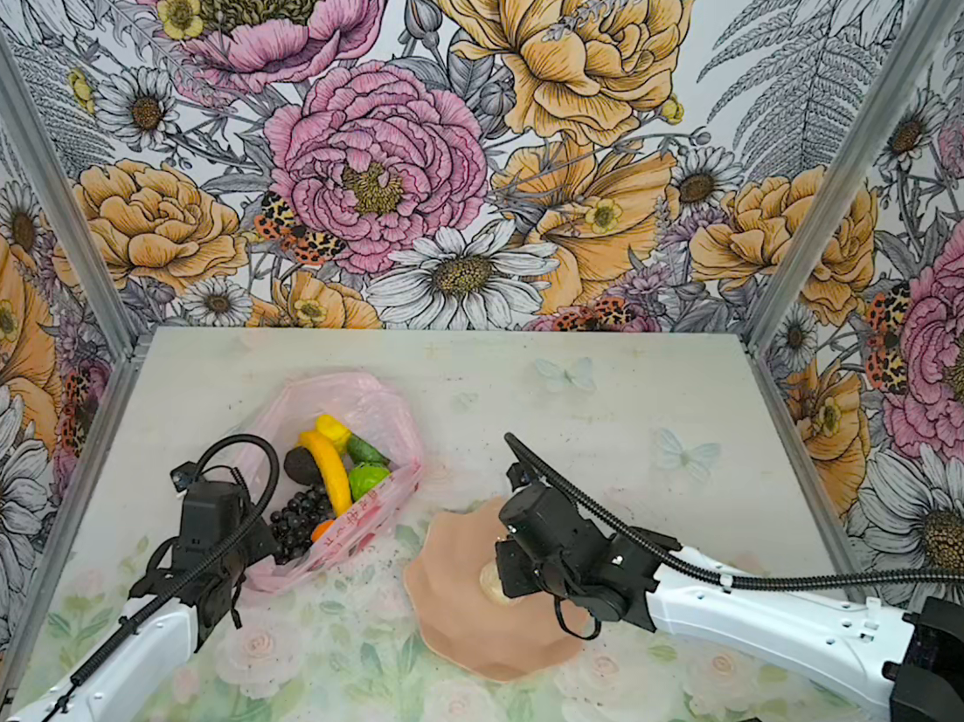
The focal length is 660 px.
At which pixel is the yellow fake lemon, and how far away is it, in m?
(327, 424), 1.036 m
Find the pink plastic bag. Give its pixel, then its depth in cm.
(347, 448), 103.3 cm
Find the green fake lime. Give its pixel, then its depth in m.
(365, 477), 0.961 m
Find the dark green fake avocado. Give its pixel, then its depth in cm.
(361, 451), 100.9 cm
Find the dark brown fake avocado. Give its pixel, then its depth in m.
(299, 464), 0.995 m
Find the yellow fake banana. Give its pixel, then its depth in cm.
(331, 462), 98.7 cm
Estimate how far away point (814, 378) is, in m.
1.12
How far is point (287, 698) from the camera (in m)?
0.83
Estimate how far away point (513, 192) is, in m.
1.05
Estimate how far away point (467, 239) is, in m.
1.12
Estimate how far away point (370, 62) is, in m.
0.90
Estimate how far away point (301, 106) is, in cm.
94.5
